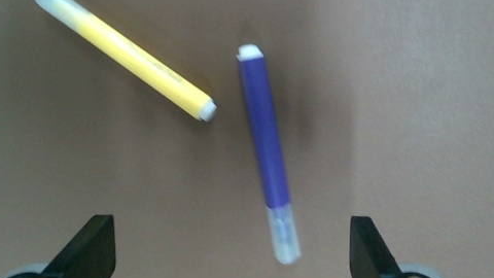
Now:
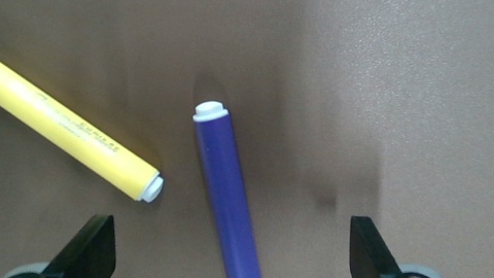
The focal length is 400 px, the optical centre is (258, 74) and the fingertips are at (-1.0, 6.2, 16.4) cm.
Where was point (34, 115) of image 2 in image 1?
[125, 58]
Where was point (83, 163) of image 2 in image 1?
[159, 91]
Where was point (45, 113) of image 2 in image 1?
[133, 56]
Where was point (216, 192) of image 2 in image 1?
[254, 113]
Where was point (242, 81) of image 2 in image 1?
[272, 29]
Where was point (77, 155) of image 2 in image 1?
[155, 86]
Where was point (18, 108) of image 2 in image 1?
[114, 53]
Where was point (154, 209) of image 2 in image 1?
[209, 128]
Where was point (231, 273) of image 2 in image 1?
[264, 176]
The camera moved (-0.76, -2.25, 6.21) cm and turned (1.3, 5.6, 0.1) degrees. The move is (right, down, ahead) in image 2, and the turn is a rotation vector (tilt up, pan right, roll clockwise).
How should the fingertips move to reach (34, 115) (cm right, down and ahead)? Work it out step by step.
In image 1: (125, 58)
Lens distortion: small
Without the rotation = (125, 58) rotated by (-1.3, -5.6, -0.1) degrees = (80, 67)
Parallax in y = 67 - 115 = -48 px
Pixels from centre = 67 - 74 = -7 px
Depth = (focal length × move down - pixels from centre × move ahead) / parallax = (400 × (-2.25) - (-7) × 6.21) / (-48) = (-900 - (-43.47)) / (-48) = -856.53 / (-48) = 17.8 cm
Right of the camera ≈ -10.1 cm
Down from the camera ≈ 1.9 cm
Offset = (right, down, depth) - fingertips = (-10.1, 1.9, 17.8) - (-1.0, 6.2, 16.4) = (-9.1, -4.3, 1.4) cm
Would the fingertips close on that exact spot? no
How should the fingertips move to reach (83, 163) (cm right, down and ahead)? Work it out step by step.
In image 1: (159, 91)
Lens distortion: small
Without the rotation = (159, 91) rotated by (-1.3, -5.6, -0.1) degrees = (116, 101)
Parallax in y = 101 - 163 = -62 px
Pixels from centre = 101 - 74 = 27 px
Depth = (focal length × move down - pixels from centre × move ahead) / parallax = (400 × (-2.25) - 27 × 6.21) / (-62) = (-900 - 167.67) / (-62) = -1067.67 / (-62) = 17.2 cm
Right of the camera = (x - centre x) × depth / focal length = (83 - 258) × 17.2 / 400 = -7.5 cm
Down from the camera = (y - centre y) × depth / focal length = (163 - 74) × 17.2 / 400 = 3.8 cm
Offset = (right, down, depth) - fingertips = (-7.5, 3.8, 17.2) - (-1.0, 6.2, 16.4) = (-6.5, -2.4, 0.8) cm
Would the fingertips close on that exact spot? no
